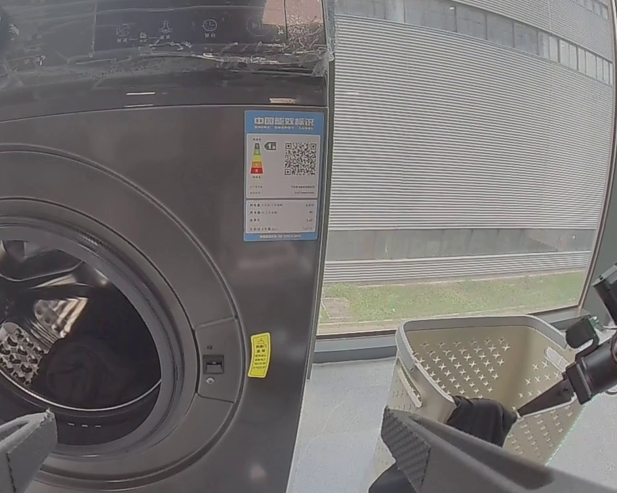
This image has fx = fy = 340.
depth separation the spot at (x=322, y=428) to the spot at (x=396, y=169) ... 15.0 centimeters
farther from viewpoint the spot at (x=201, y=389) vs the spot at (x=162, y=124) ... The spot at (x=201, y=389)
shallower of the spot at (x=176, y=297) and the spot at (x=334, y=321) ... The spot at (x=176, y=297)
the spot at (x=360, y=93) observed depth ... 88.4 centimeters
